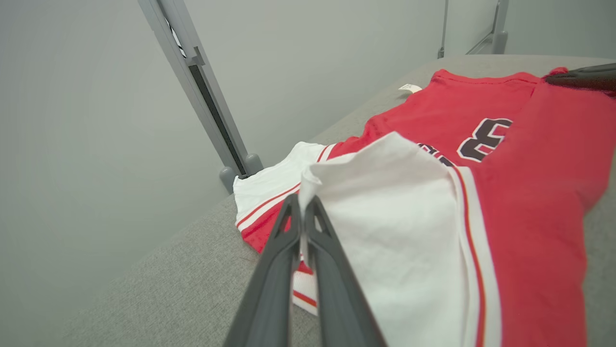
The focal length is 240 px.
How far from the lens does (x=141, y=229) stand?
0.499 metres

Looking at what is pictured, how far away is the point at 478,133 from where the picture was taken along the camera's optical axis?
9.32 inches

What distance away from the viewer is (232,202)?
282 mm

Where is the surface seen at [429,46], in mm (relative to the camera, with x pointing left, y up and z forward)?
(-513, 578, 964)

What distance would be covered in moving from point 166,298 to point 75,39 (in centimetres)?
42.4

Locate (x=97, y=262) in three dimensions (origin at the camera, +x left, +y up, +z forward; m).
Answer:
(0.430, -0.162, 0.460)

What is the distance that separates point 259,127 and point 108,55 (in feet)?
1.037

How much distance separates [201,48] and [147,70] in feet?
0.363

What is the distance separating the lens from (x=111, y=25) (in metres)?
0.358

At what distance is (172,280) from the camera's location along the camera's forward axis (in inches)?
8.04

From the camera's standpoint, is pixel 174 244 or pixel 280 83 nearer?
pixel 174 244

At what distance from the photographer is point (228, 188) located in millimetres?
603

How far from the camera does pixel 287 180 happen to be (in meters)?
0.276

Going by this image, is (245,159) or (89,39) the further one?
(245,159)

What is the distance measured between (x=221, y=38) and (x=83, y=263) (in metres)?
0.529

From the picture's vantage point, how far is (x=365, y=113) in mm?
387

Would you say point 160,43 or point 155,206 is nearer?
point 160,43
